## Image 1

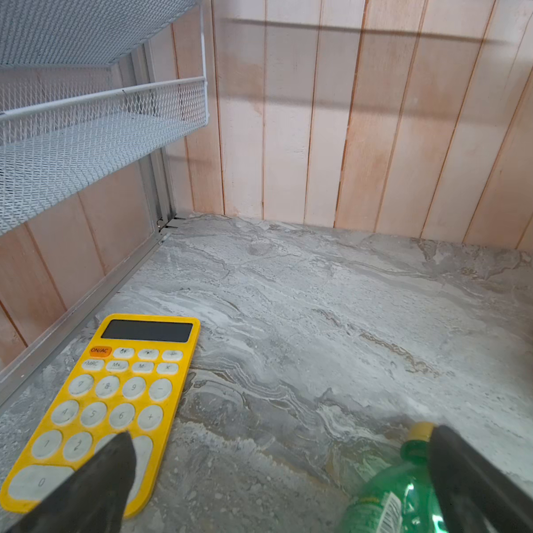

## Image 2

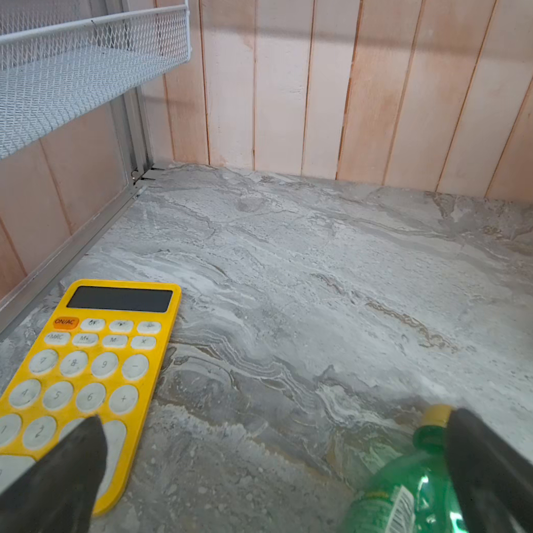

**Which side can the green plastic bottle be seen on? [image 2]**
right

